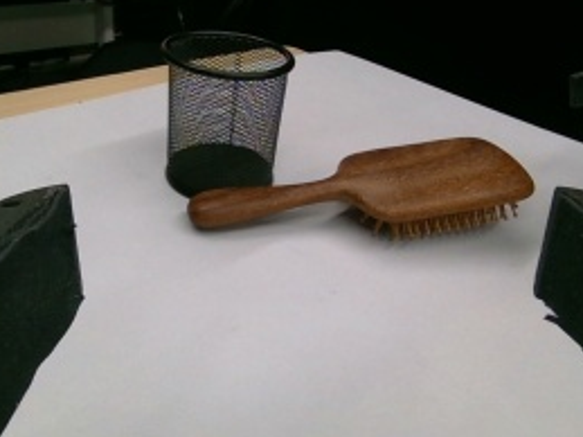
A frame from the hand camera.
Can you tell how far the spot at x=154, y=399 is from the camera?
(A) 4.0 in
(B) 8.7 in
(B)
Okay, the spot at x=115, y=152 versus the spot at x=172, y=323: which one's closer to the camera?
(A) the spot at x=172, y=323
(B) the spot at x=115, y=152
(A)
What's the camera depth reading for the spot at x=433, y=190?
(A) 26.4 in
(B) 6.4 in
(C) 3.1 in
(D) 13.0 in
(D)
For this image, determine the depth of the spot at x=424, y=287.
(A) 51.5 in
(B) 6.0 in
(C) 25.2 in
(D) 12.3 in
(D)
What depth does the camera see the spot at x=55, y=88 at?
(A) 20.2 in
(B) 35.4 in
(A)
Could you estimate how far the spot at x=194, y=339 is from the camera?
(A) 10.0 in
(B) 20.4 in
(A)
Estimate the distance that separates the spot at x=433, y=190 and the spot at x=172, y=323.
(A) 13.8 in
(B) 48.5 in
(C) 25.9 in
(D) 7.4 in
(D)
